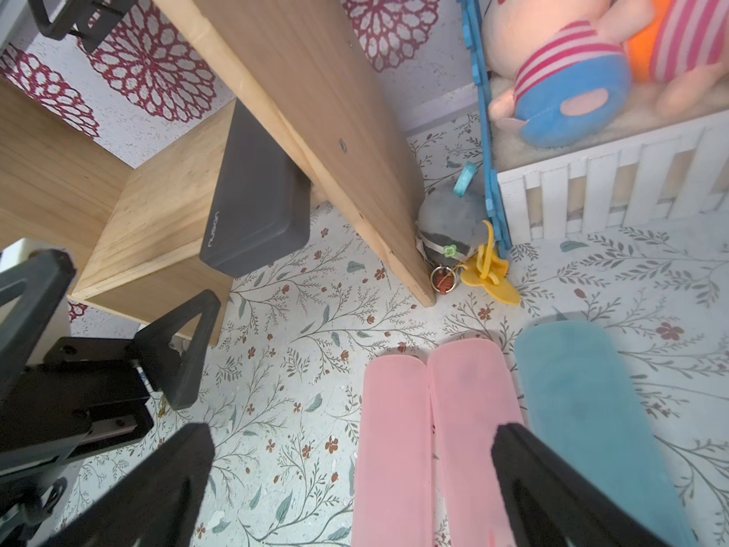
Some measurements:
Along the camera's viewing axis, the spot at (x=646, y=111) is 27 centimeters out.
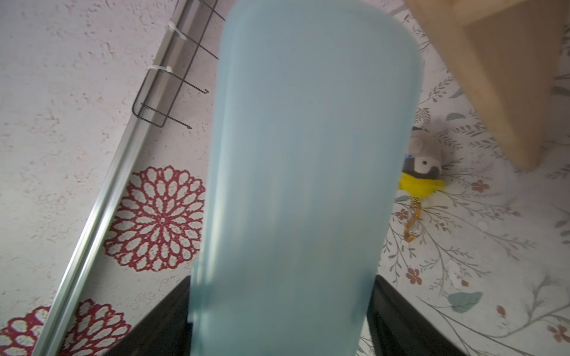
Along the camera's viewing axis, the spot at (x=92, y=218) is 34 centimeters out.
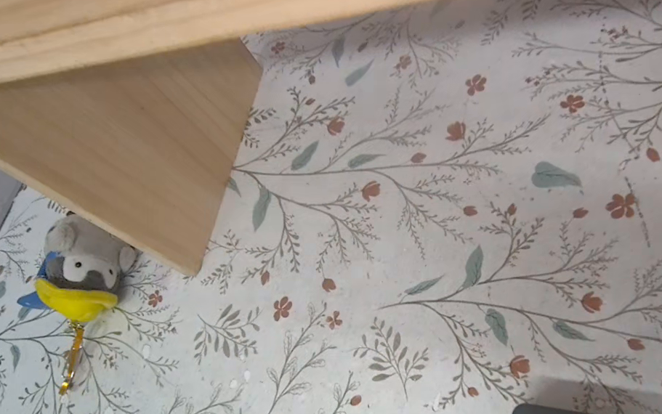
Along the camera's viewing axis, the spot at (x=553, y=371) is 25 centimeters out.
